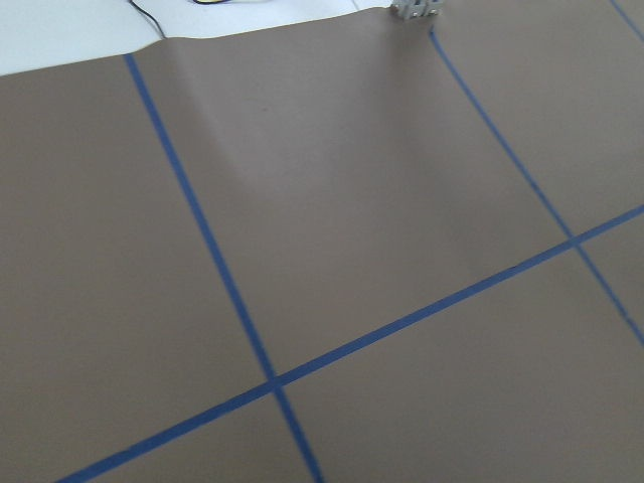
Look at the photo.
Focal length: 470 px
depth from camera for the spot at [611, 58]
Roughly 72.8 centimetres from the viewpoint.
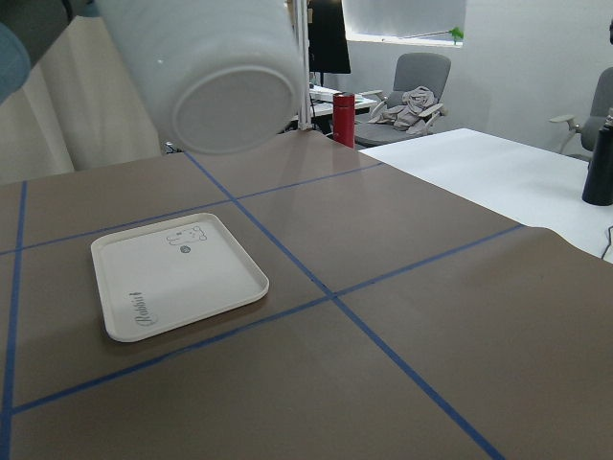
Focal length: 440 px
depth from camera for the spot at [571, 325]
Roughly 54.6 centimetres from the viewpoint.
